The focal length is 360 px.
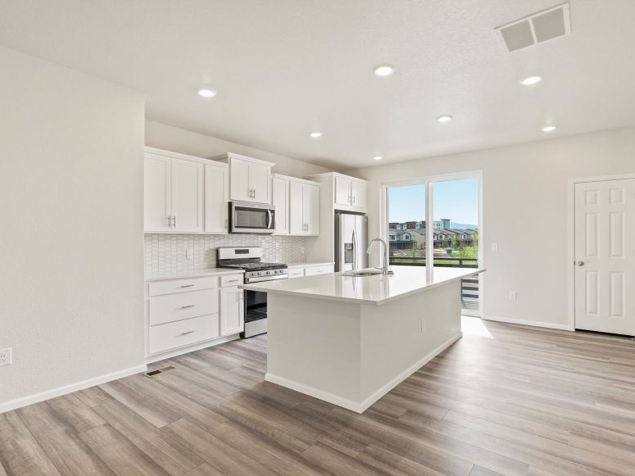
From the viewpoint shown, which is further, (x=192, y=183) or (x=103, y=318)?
(x=192, y=183)

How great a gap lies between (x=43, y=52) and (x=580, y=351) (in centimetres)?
556

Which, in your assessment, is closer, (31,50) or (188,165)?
(31,50)

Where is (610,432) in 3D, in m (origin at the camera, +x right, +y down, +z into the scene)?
(1.81, 1.20, 2.20)

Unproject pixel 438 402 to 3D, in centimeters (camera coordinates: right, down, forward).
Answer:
(89, 120, 261)

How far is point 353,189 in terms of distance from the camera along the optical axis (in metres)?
6.22

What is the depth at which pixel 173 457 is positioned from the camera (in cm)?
197

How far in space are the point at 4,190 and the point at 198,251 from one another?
6.88 feet

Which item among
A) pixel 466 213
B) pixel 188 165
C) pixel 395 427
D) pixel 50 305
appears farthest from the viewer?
pixel 466 213

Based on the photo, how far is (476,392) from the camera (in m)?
2.78

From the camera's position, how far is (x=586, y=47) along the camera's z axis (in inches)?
98.0

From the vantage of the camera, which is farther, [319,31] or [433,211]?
[433,211]

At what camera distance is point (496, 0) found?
2.01 meters

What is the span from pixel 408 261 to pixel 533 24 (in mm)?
4359

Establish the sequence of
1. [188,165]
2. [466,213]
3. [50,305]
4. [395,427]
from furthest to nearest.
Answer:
[466,213] > [188,165] > [50,305] > [395,427]

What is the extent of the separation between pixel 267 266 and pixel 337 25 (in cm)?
307

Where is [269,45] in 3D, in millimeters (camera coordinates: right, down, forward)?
(-327, -1326, 2481)

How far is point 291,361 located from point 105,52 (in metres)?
2.69

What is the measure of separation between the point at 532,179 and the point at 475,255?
1.32 meters

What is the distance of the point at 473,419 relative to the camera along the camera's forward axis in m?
2.37

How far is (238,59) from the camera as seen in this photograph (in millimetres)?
2679

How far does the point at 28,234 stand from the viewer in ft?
8.63

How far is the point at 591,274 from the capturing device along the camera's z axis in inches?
180
